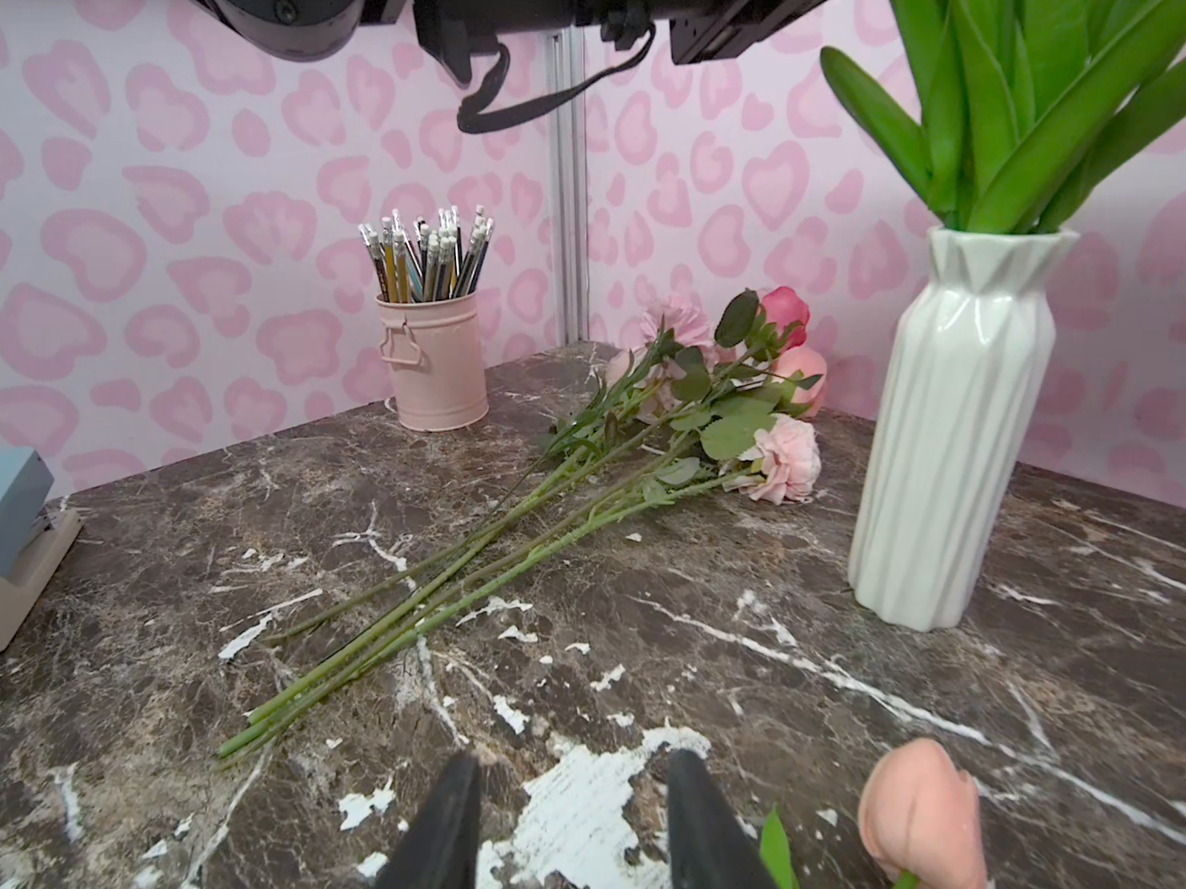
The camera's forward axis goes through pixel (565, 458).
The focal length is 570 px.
From the gripper camera's point of view, where exactly is the white vase? Please answer with x, y, z in inches using the axes x right, y up, z backward.
=> (6.7, 1.9, -9.2)
Give the position of the pink cup in the camera frame (x right, y up, z backward), in inches.
=> (-4.9, 3.7, -20.1)
